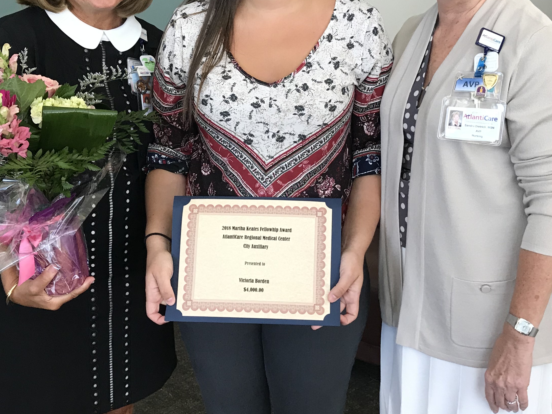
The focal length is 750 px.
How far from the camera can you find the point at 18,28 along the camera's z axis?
1675mm

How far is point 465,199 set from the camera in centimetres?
151

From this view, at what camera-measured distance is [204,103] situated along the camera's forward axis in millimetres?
1575

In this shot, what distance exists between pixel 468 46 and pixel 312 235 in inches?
19.6

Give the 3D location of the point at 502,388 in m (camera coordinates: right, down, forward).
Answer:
(0.45, 0.36, 1.54)

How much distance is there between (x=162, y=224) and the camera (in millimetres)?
1653

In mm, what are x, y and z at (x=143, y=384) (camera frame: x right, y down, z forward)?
(-330, 441, 1923)

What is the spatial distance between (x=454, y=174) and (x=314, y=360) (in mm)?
479

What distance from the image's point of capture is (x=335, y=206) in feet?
4.78

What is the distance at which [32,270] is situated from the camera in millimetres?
1577

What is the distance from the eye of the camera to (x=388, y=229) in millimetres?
1650

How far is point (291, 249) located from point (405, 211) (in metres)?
0.29

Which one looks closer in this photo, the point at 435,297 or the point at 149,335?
the point at 435,297

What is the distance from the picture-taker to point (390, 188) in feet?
5.30

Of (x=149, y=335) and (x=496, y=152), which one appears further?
(x=149, y=335)

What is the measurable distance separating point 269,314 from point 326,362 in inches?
7.9

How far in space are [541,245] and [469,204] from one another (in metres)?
0.16

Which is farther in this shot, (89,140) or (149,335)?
(149,335)

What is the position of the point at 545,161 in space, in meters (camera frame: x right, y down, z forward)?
(0.51, -0.09, 1.42)

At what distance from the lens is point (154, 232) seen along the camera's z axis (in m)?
1.64

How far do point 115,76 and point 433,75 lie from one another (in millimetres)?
701
